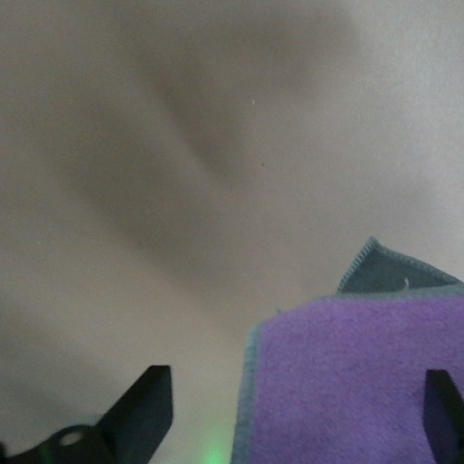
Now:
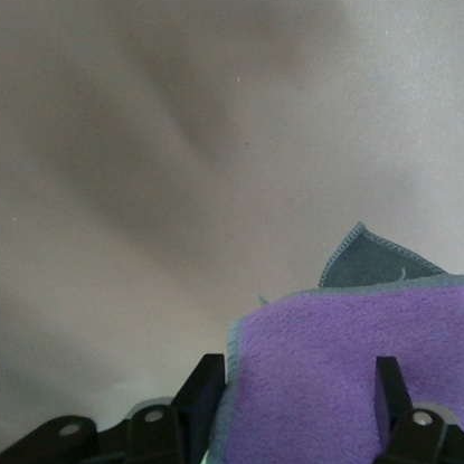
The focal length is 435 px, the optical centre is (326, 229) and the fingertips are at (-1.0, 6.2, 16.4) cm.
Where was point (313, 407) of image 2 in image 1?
[336, 421]
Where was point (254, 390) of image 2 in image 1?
[273, 409]
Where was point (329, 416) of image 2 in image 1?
[354, 429]
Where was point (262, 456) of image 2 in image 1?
out of view
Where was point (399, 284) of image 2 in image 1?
[425, 291]
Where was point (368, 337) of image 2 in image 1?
[394, 343]
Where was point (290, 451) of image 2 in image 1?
out of view
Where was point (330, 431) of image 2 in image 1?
[355, 445]
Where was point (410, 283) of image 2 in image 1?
[437, 291]
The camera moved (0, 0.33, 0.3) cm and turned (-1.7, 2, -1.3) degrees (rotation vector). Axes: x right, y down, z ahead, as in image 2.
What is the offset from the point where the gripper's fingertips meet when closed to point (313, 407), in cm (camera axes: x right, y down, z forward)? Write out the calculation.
In image 1: (336, 421)
Lens distortion: small
Corrected for the turn = (336, 421) rotated by (1.7, -2, 1.3) degrees = (317, 406)
Parallax in x = 317 - 313 = 4 px, too small to triangulate
Depth ≈ 17.2 cm
Right of the camera = (x - centre x) * depth / focal length = (313 - 326) * 17.2 / 435 = -0.5 cm
Down from the camera = (y - centre y) * depth / focal length = (407 - 229) * 17.2 / 435 = 7.0 cm
Offset = (right, down, depth) - fingertips = (-0.5, 7.0, 17.2) - (-1.0, 6.2, 16.4) = (0.5, 0.8, 0.8) cm
Between the fingers? maybe
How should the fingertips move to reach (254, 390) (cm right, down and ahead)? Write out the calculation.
In image 1: (273, 409)
Lens distortion: small
Corrected for the turn = (273, 409) rotated by (1.7, -2, 1.3) degrees = (254, 394)
Parallax in y = 394 - 390 = 4 px, too small to triangulate
Depth ≈ 17.5 cm
Right of the camera = (x - centre x) * depth / focal length = (254 - 326) * 17.5 / 435 = -2.9 cm
Down from the camera = (y - centre y) * depth / focal length = (390 - 229) * 17.5 / 435 = 6.5 cm
Offset = (right, down, depth) - fingertips = (-2.9, 6.5, 17.5) - (-1.0, 6.2, 16.4) = (-1.9, 0.3, 1.1) cm
Between the fingers? maybe
